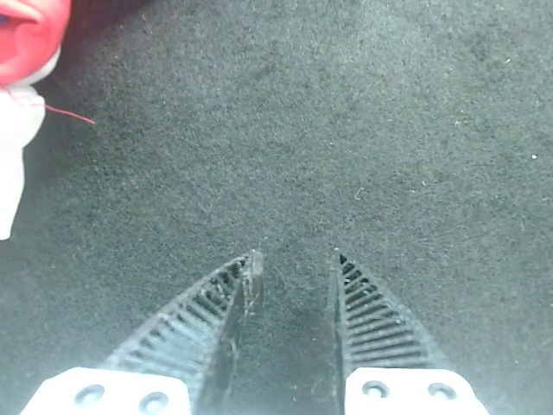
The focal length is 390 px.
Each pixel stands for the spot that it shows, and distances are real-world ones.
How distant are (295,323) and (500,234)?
7.7cm

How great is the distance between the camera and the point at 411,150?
5.53 inches

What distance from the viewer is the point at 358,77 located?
14.6 cm

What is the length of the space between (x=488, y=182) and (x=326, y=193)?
56mm

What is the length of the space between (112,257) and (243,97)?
0.265 feet

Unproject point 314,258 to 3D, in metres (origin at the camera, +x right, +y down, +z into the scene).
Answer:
(0.010, 0.018, 0.142)

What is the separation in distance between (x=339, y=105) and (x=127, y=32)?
0.309 ft

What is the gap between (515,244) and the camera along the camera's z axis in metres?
0.132

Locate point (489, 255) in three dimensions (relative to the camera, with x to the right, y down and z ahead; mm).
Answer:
(69, 16, 132)

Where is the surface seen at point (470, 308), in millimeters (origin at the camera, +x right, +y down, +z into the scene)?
(62, 34, 131)

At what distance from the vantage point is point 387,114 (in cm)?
14.3

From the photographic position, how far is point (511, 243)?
0.132 metres

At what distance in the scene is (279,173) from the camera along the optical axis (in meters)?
0.146

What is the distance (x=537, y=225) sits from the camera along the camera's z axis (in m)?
0.133

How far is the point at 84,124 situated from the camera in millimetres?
162

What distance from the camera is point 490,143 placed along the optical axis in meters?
0.137

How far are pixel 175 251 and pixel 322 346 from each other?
0.065 metres

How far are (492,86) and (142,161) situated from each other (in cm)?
13.4
